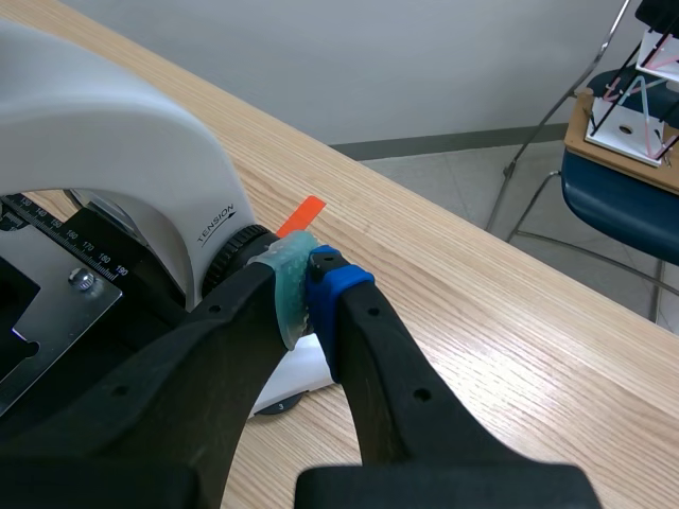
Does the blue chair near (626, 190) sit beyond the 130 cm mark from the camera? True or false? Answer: false
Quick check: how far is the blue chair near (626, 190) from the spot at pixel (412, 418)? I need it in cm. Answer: 103.3 cm
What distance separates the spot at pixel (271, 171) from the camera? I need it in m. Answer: 0.441 m
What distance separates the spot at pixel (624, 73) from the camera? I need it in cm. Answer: 93.4 cm
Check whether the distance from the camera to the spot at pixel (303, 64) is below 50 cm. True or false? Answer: false
